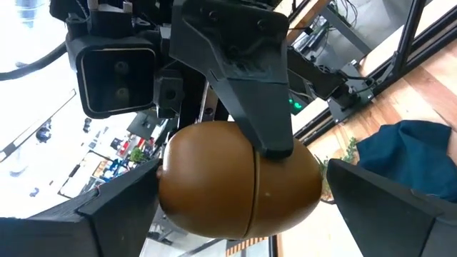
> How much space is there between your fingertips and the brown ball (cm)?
The brown ball is 3.3 cm away.
